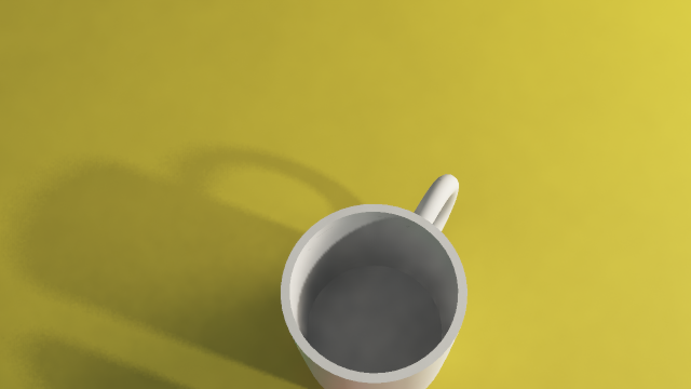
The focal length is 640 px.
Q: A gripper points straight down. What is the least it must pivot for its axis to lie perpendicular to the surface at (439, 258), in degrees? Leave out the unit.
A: 90
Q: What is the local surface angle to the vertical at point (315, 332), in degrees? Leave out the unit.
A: 90
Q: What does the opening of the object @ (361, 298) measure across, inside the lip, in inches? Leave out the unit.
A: 3
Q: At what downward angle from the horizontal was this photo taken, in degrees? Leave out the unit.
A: 63
